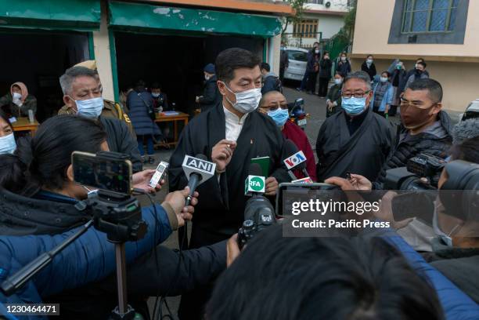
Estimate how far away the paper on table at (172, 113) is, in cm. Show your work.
Opposite edges: (163, 113), (179, 112)
Actual size ≈ 30.3 cm
Size in the image = √((179 − 163)² + (113 − 112)²) = 16 px
Focal length ≈ 360 px
Distance from the camera = focal length × actual size / size in the image = 360 × 30.3 / 16 = 681.8 cm
